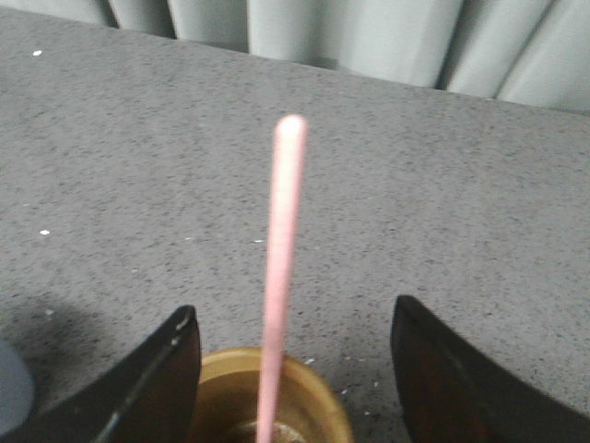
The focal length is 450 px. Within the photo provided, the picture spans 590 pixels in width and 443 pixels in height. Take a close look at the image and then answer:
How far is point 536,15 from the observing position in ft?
1.152

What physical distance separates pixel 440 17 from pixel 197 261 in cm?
27.4

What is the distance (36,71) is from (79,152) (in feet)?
0.396

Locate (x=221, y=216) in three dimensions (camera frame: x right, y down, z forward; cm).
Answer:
(-5.5, 0.4, 35.2)

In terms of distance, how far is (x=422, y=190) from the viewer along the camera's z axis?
0.365 metres

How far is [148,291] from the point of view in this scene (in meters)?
0.319

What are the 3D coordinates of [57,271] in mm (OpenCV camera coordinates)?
(-168, 44, 328)

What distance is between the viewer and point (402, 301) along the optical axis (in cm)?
11.1

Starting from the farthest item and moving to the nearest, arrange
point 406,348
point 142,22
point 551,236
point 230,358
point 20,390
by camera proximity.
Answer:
point 142,22, point 551,236, point 20,390, point 230,358, point 406,348

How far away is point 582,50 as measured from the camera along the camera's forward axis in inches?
14.25

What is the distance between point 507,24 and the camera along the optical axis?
1.184 ft

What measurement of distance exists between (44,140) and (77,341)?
0.189 metres

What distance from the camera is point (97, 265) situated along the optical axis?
33.0cm

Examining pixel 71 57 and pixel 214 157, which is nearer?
pixel 214 157

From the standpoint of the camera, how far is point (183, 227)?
1.140 feet

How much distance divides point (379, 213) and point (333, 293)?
0.076 metres

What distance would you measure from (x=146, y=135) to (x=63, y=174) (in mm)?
74

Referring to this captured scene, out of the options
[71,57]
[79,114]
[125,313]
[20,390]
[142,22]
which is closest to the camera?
[20,390]

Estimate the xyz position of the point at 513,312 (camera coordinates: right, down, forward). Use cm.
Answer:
(15.0, 6.9, 31.0)

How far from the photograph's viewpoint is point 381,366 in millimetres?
291

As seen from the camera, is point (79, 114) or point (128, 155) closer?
point (128, 155)

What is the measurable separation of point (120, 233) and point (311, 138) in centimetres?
17.4

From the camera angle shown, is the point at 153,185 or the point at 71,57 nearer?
the point at 153,185
